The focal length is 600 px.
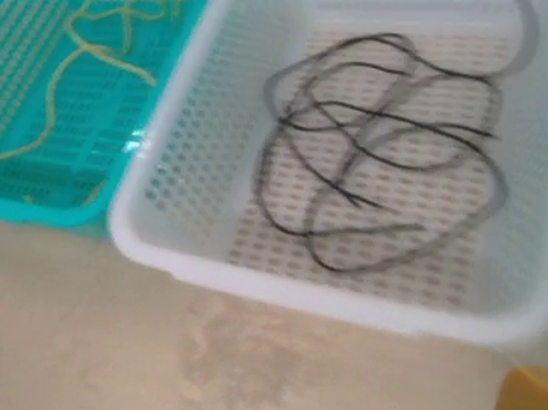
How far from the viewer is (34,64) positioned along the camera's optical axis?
0.618m

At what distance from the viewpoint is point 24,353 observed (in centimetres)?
46.4

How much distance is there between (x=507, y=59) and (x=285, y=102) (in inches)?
7.15

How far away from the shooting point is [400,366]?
403 mm

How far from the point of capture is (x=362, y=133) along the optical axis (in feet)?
1.626

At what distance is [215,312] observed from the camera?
1.476 feet

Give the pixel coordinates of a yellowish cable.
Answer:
(90, 47)

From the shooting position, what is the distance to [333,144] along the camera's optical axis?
49.7cm

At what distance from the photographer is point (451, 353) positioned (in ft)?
1.319

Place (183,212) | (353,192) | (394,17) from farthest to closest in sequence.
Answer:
(394,17) > (353,192) > (183,212)

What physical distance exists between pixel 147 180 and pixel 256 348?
142 mm

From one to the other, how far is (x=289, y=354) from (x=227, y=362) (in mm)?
45

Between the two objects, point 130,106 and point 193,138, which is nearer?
point 193,138

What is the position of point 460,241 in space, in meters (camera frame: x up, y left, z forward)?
(-0.024, -0.127, 0.431)

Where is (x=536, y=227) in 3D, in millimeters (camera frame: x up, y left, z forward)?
(-12, -142, 347)

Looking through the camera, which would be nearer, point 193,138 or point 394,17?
point 193,138

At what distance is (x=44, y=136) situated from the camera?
1.779 feet

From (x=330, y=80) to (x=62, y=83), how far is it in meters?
0.291
